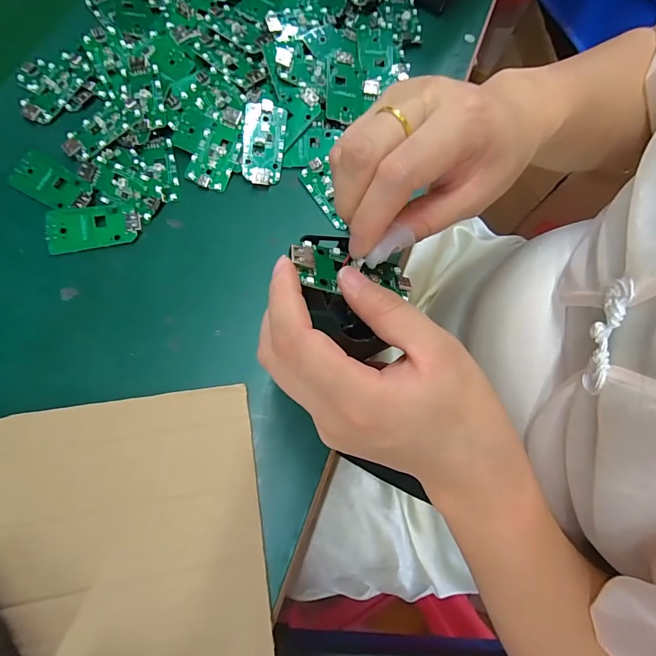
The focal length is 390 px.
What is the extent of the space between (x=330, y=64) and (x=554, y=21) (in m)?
0.569

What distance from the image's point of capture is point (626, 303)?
0.207 metres

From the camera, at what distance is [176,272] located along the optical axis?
281 millimetres

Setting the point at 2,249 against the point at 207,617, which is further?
the point at 2,249

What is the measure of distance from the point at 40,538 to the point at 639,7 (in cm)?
86.1

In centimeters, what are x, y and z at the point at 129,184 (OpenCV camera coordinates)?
(-14.5, -10.5, 28.7)

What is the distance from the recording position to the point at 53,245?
0.276 meters

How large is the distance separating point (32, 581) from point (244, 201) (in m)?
0.269

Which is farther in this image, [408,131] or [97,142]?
[97,142]

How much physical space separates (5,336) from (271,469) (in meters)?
0.194

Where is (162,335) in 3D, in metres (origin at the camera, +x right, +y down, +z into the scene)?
(-0.111, 0.005, 0.264)

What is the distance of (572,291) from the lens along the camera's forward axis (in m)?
0.255

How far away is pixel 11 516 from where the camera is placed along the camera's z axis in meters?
0.223

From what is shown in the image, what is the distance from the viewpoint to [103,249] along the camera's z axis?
27.9cm

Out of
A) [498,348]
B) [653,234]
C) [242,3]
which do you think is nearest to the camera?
[653,234]

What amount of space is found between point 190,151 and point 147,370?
172mm

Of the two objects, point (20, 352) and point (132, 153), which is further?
point (132, 153)

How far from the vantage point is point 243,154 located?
30.4 centimetres

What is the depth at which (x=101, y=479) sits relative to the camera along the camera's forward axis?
23.2cm

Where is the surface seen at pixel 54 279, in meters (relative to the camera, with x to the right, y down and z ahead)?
(-0.188, -0.033, 0.270)

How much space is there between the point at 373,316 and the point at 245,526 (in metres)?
0.153

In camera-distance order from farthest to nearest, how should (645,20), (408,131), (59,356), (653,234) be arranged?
(645,20), (59,356), (653,234), (408,131)

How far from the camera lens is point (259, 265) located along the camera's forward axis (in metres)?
0.288
